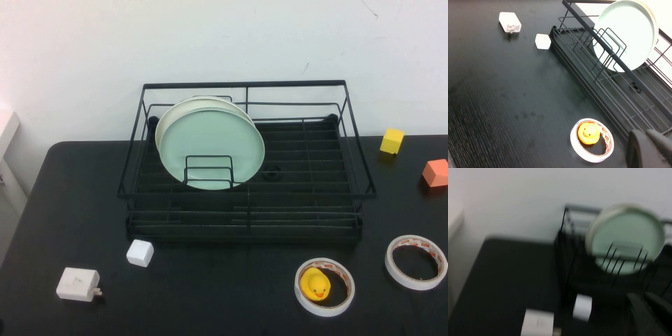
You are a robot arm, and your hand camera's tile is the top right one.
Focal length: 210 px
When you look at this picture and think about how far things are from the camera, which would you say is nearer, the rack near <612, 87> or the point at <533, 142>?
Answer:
point at <533, 142>
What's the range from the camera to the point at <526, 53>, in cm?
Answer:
56.9
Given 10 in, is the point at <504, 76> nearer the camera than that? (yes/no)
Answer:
No.
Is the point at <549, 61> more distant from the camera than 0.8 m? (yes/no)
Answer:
No.
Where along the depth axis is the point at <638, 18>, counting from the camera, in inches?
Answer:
22.7
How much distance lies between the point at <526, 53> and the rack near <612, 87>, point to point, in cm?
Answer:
25.4
